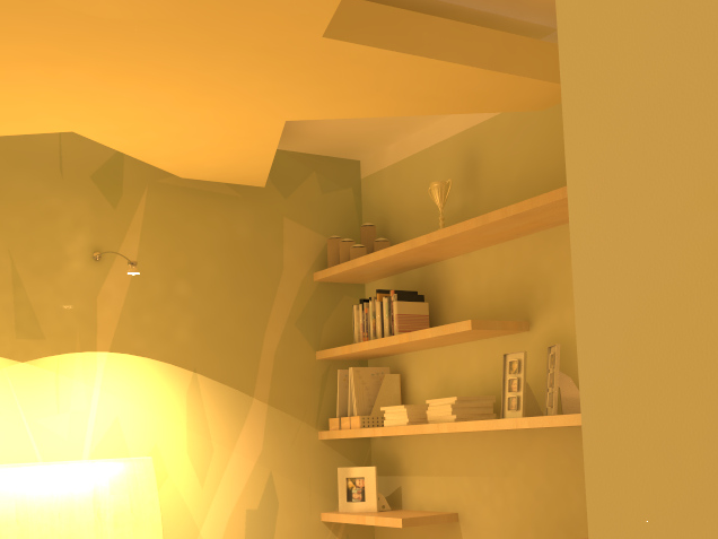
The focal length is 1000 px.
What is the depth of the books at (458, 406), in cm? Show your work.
Endpoints: (428, 406), (495, 406)
Physical size ≈ 28.8 cm
Apparent size = 495 − 428 = 67 px
Distance from the camera = focal length × physical size ÷ apparent size = 1000 × 28.8 ÷ 67 = 429.9 cm
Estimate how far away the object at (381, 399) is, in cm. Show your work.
Endpoints: (382, 375), (382, 426)
Physical size ≈ 24.4 cm
Apparent size = 426 − 375 = 51 px
Distance from the camera = focal length × physical size ÷ apparent size = 1000 × 24.4 ÷ 51 = 478.4 cm
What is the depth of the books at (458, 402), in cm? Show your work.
Endpoints: (426, 402), (498, 401)
Physical size ≈ 30.8 cm
Apparent size = √((498 − 426)² + (402 − 401)²) = 72 px
Distance from the camera = focal length × physical size ÷ apparent size = 1000 × 30.8 ÷ 72 = 427.8 cm
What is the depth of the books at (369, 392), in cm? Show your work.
Endpoints: (366, 367), (366, 416)
Physical size ≈ 24.0 cm
Apparent size = 416 − 367 = 49 px
Distance from the camera = focal length × physical size ÷ apparent size = 1000 × 24.0 ÷ 49 = 489.8 cm
